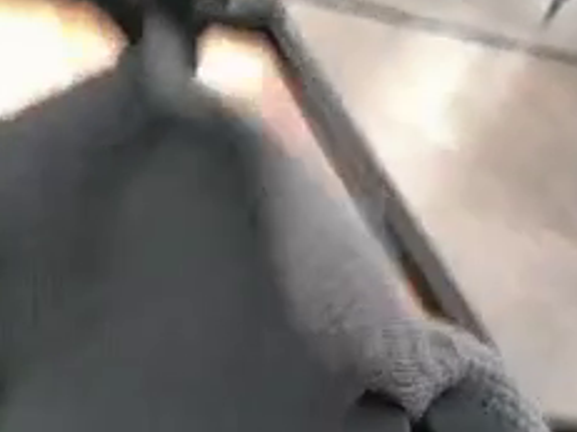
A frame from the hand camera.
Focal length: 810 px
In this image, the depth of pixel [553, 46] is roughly 4.4 meters.
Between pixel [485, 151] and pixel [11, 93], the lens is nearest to pixel [11, 93].
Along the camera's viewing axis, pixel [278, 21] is 0.7 meters out.
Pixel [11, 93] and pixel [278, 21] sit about 0.3 meters from each other.
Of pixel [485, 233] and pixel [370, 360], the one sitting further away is pixel [485, 233].
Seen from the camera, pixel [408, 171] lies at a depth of 2.8 meters.
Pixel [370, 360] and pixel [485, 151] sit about 3.1 meters from each other.
